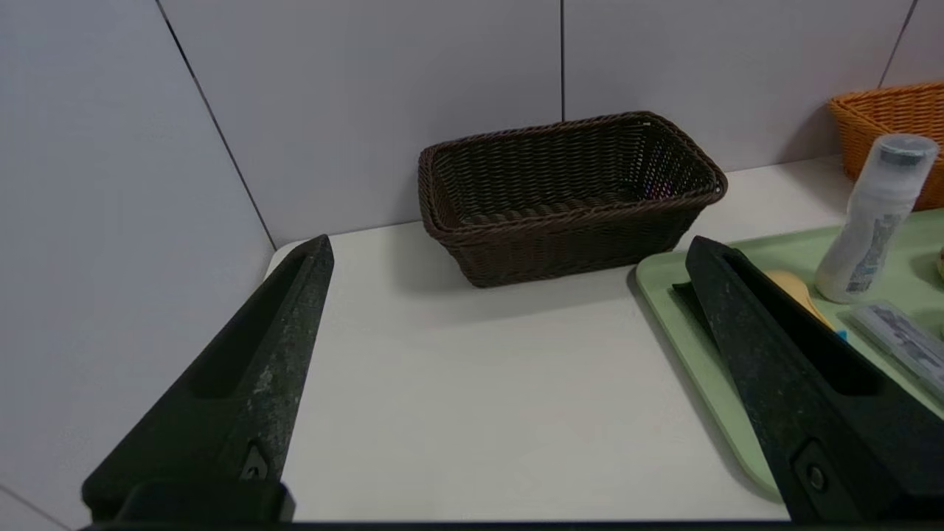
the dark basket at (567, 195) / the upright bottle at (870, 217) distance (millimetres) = 307
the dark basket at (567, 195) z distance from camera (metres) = 0.61
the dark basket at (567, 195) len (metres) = 0.29
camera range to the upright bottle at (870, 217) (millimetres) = 377
